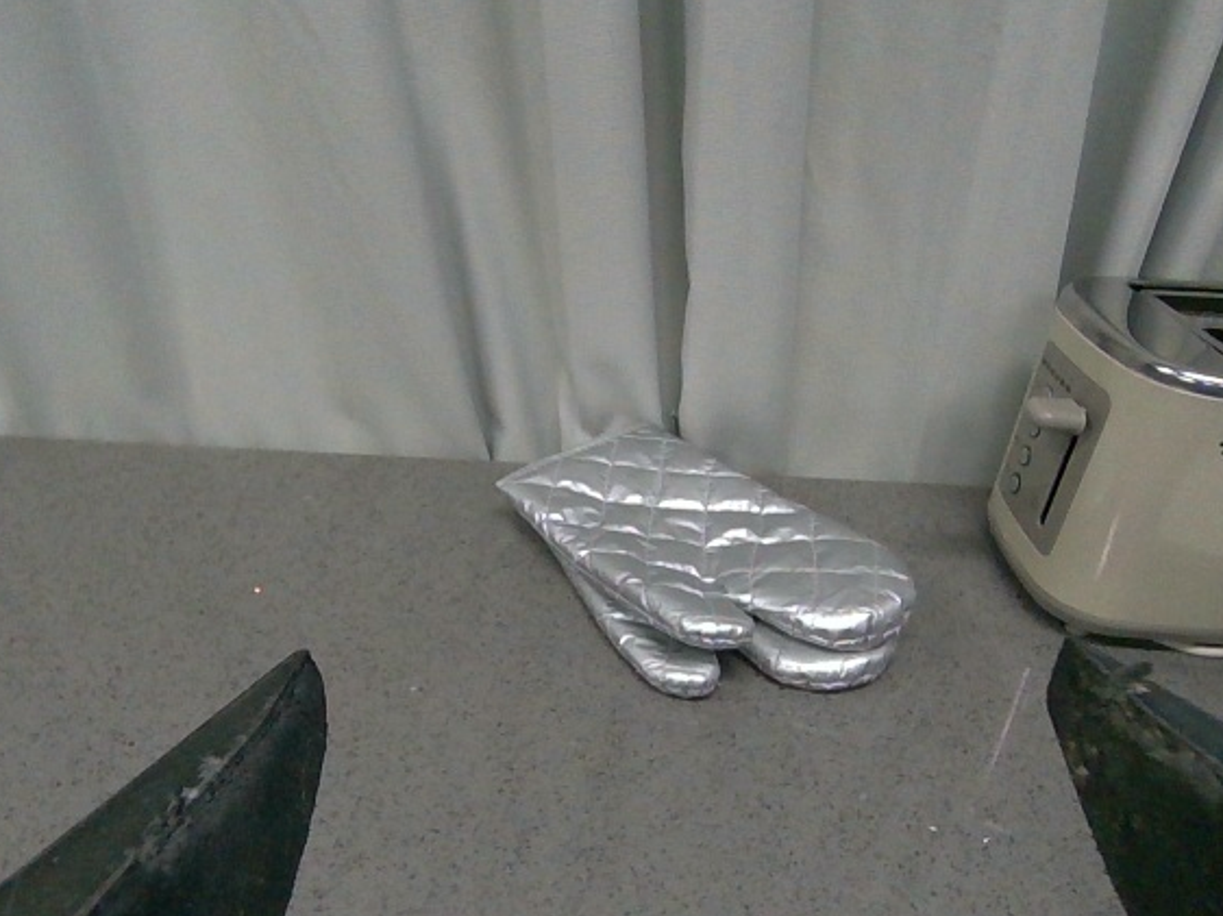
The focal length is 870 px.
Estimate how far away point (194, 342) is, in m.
0.676
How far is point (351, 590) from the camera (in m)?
0.563
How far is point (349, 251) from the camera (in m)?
0.625
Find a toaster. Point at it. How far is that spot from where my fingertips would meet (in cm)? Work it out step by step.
Where the fingertips would meet: at (683, 668), depth ~ 10.2 cm
Toaster: at (1141, 499), depth ~ 47.5 cm
Forward = object depth - fingertip depth = 47.5 - 10.2 = 37.3 cm
Right of the fingertips ~ 29.1 cm
Down from the fingertips ~ -2.5 cm
Distance = sqrt(forward**2 + right**2 + down**2) = sqrt(37.3**2 + 29.1**2 + (-2.5)**2) = 47.4 cm
